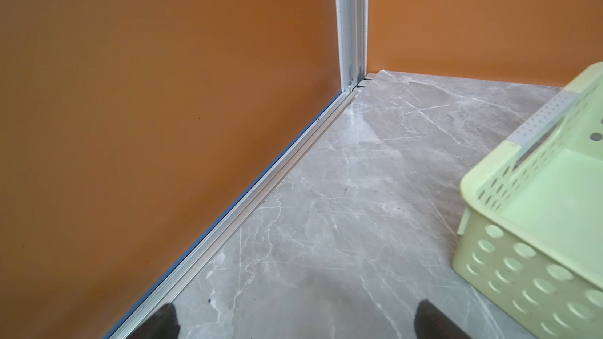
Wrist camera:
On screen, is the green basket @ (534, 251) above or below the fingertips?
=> Above.
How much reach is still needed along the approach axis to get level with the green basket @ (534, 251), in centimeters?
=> 3.3 centimeters forward.
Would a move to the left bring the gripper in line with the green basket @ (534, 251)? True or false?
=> false
